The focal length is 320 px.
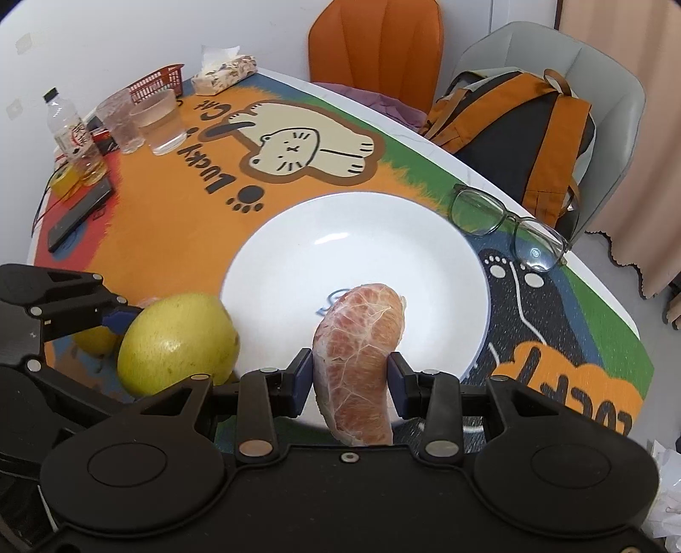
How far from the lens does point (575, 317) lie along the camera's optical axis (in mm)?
242

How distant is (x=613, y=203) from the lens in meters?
1.008

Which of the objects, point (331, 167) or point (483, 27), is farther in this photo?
point (483, 27)

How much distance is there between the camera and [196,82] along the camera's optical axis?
0.569 m

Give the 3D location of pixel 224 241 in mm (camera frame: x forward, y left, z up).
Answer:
(323, 135, 42)

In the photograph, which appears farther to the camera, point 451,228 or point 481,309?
point 451,228

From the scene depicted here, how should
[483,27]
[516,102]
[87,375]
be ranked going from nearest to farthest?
[87,375] < [516,102] < [483,27]

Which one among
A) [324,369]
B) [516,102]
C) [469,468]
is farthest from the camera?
[516,102]

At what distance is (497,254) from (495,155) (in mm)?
307

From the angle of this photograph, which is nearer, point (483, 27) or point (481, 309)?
point (481, 309)

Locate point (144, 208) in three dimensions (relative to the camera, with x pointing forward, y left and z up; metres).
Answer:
(0.377, 0.292, 0.102)

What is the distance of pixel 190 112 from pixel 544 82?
2.411ft

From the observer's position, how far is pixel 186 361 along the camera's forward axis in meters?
0.130

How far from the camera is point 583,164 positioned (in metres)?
0.415

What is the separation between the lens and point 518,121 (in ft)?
1.536

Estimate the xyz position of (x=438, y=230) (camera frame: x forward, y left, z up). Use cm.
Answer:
(26.1, -7.5, 4.2)

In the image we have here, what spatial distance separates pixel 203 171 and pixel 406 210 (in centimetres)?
30.6

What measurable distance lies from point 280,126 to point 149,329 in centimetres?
41.9

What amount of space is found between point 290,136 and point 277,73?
0.343 metres

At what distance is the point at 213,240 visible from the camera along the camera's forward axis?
0.326 meters

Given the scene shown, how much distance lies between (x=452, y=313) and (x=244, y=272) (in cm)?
17.1

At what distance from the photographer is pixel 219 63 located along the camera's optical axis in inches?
22.51

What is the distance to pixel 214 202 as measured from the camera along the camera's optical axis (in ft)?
1.187
